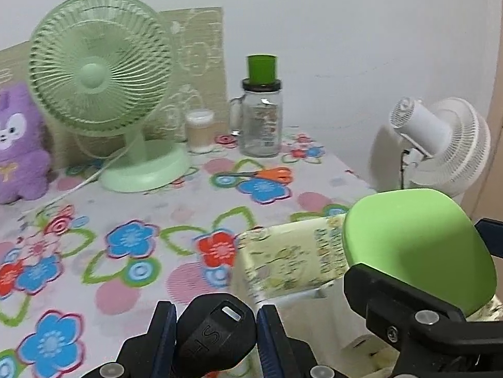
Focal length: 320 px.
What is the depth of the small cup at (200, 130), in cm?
63.3
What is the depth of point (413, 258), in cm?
12.1
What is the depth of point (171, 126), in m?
0.648
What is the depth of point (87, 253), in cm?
40.5
